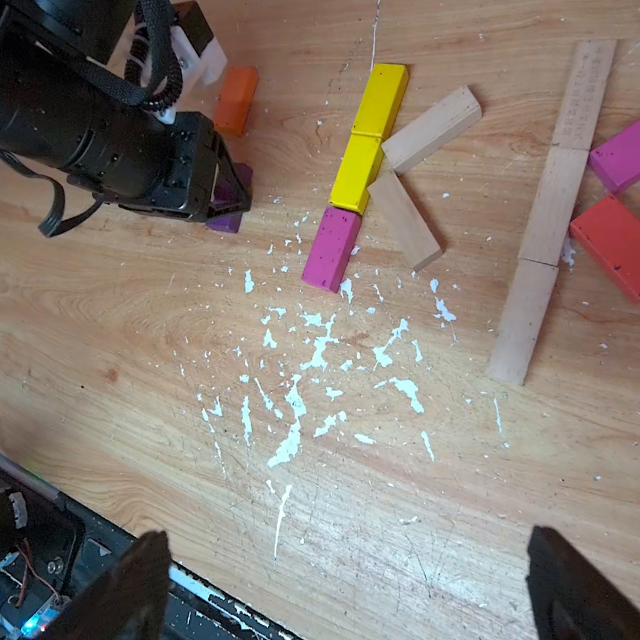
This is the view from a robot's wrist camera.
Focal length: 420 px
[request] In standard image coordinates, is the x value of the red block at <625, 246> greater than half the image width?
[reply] yes
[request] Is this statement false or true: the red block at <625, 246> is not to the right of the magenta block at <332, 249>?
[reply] false
